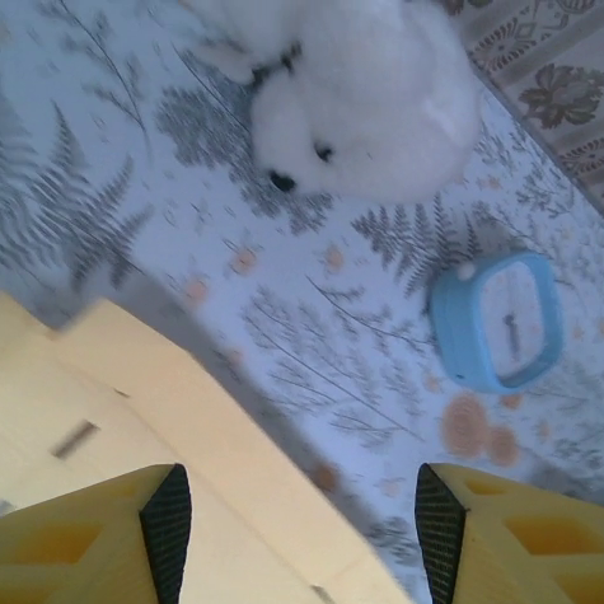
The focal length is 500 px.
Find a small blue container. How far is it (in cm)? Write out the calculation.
Position in the image: (460, 321)
Edges: (483, 259), (515, 392)
Size in the image = √((515 − 483)² + (392 − 259)²) = 137 px
Actual size ≈ 9.1 cm
Depth = focal length × actual size ÷ size in the image = 500 × 9.1 ÷ 137 = 33.2 cm
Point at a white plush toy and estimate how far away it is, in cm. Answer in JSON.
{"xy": [368, 113], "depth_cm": 23.4}
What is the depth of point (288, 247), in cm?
30.2
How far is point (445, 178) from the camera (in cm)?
26.7
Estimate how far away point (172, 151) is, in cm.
27.5
